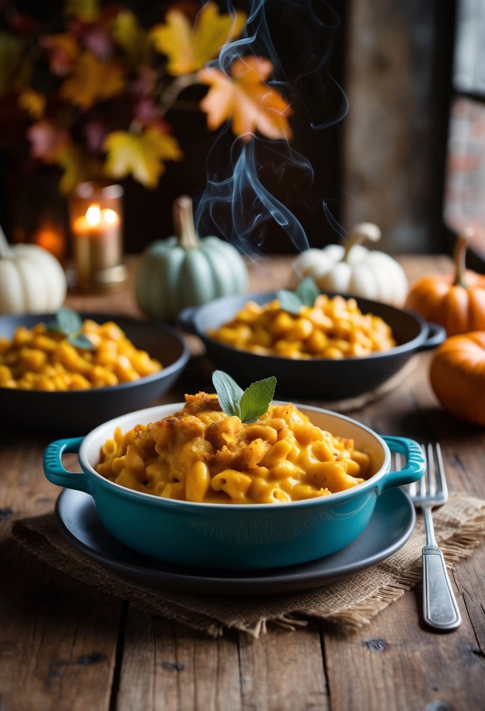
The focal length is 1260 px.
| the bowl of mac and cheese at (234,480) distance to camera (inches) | 30.1 |
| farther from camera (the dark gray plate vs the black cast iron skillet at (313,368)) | black cast iron skillet |
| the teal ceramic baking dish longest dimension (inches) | 8.8 |
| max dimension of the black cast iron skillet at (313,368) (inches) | 9.0 |
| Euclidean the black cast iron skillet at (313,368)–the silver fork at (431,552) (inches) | 11.9 |
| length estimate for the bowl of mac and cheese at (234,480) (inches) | 9.0 |
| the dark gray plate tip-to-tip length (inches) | 8.1 |
